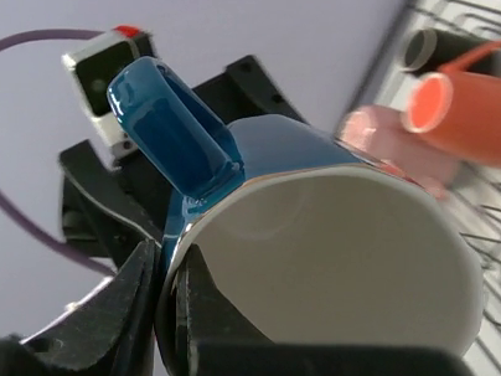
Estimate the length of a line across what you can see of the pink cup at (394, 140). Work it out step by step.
Actual size ≈ 13.1 cm
Endpoints: (350, 114), (454, 175)
Size in pixels = √((454 − 350)² + (175 − 114)²) = 121 px
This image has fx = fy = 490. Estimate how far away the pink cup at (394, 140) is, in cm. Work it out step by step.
Distance = focal length × actual size / size in pixels = 490 × 13.1 / 121 = 53.0 cm
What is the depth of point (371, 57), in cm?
76.1
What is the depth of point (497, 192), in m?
0.499
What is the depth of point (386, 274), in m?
0.162
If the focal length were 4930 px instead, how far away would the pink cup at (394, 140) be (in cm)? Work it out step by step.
Distance = focal length × actual size / size in pixels = 4930 × 13.1 / 121 = 533.7 cm
